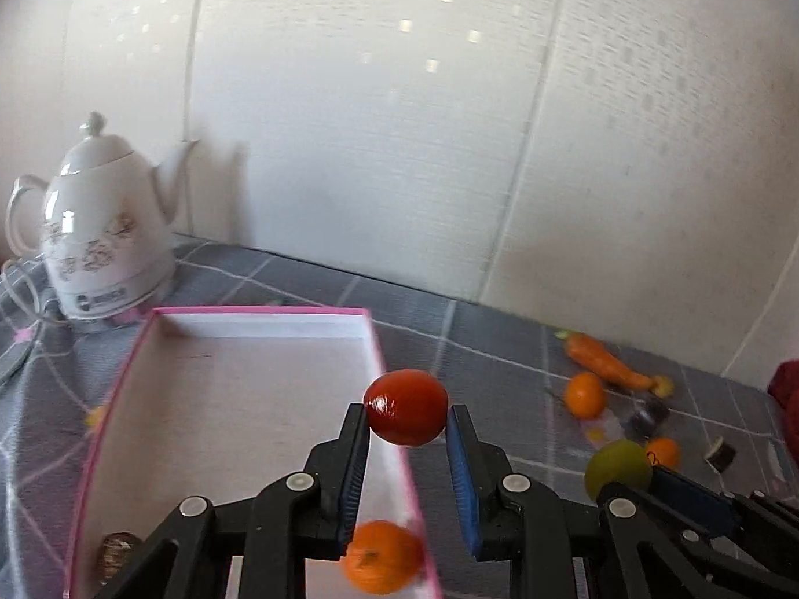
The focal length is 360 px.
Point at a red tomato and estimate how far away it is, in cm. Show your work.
Position in the image: (406, 408)
Endpoints: (398, 370), (417, 446)
Span in pixels = √((417 − 398)² + (446 − 370)²) = 78 px
Physical span ≈ 2.8 cm
Depth = focal length × physical span / span in pixels = 360 × 2.8 / 78 = 12.9 cm
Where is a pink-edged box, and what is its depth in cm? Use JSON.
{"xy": [371, 351], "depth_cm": 26.7}
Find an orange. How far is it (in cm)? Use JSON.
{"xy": [383, 557], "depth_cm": 13.6}
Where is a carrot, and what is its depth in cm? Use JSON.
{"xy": [605, 360], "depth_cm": 31.3}
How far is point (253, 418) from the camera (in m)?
0.224
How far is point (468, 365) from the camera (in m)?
0.308
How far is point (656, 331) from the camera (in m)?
0.361
